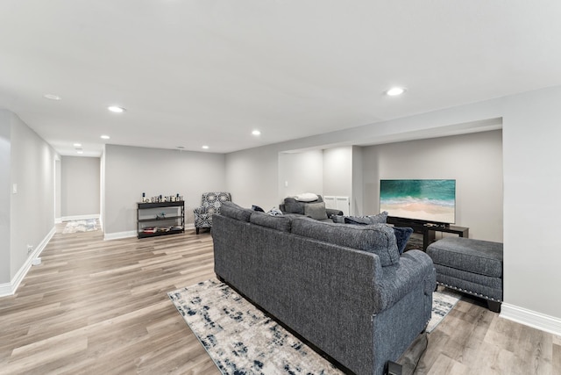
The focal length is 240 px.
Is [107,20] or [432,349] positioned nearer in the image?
[107,20]

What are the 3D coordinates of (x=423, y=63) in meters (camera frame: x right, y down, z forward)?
(1.07, -0.93, 1.82)

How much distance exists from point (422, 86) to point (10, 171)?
483 cm

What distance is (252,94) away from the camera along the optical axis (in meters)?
2.46

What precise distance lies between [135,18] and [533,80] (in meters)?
3.06

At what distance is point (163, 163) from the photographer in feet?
21.5

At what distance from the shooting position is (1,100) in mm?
2641

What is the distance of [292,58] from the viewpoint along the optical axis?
1735 mm

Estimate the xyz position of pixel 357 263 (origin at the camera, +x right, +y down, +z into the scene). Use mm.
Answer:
(503, 500, 1591)

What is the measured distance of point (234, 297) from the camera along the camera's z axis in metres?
2.89

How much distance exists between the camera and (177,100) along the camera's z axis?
8.70 ft

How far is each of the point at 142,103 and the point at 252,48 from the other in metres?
1.76

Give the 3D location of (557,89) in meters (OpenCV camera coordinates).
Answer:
(2.52, -0.89, 2.21)

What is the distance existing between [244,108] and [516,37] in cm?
238

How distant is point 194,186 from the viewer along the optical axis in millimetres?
7066

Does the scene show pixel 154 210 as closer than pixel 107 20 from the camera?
No

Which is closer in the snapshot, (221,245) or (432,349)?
(432,349)

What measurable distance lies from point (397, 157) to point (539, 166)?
3011mm

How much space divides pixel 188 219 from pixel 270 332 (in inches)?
214

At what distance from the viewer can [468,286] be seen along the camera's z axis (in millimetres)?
2768

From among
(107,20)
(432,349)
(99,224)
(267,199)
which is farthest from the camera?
(99,224)

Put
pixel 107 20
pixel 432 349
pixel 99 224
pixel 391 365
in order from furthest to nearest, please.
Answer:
pixel 99 224, pixel 432 349, pixel 391 365, pixel 107 20

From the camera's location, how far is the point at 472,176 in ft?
13.9
